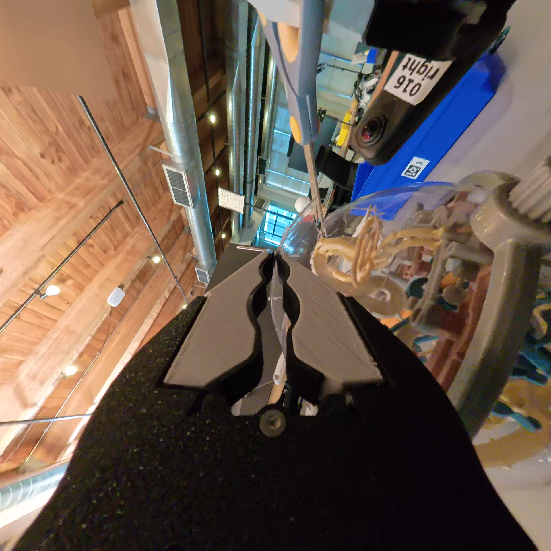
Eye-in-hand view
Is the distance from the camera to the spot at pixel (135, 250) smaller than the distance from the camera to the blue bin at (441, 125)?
no
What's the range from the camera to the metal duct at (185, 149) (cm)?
293.8
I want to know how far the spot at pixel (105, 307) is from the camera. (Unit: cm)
318.1
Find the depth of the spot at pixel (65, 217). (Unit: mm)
2314
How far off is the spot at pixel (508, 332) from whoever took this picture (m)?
0.074
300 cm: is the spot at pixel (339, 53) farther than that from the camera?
yes
